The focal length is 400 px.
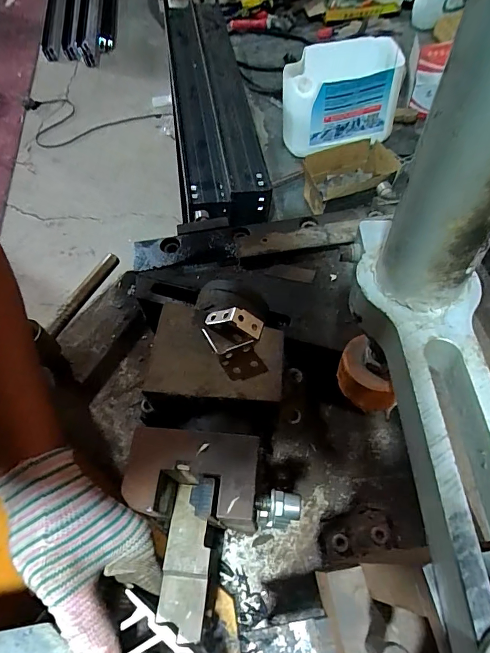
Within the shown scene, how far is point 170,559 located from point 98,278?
26.9 centimetres

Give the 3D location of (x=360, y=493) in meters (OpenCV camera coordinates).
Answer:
(0.100, 0.144, 0.343)

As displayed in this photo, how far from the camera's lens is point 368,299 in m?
0.172

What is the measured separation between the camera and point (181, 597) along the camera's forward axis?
0.842 ft

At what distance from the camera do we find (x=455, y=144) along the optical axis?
11.7 cm

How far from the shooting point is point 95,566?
0.249 meters

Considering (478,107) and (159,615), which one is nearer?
(478,107)

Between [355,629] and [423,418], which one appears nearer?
[423,418]

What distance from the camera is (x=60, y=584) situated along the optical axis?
9.13 inches

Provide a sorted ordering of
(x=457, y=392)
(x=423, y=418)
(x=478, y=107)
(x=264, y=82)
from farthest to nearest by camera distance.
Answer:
(x=264, y=82)
(x=457, y=392)
(x=423, y=418)
(x=478, y=107)

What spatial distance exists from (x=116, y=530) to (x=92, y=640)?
5.8 cm

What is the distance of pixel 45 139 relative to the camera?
2428 millimetres

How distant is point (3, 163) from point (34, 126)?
0.996ft

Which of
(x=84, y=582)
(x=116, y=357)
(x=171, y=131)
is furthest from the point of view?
(x=171, y=131)

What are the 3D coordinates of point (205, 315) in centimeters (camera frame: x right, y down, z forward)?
(-3.2, -0.9, 32.9)

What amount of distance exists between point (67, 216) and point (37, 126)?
2.771 ft

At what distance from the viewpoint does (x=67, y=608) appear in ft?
0.755

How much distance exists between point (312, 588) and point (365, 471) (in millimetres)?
103

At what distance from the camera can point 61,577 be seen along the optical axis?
9.15 inches

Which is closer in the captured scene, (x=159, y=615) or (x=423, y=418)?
(x=423, y=418)

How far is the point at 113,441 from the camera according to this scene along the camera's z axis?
0.377 m

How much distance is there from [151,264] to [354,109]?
519mm

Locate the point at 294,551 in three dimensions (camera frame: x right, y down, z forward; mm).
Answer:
(40, 183, 323)
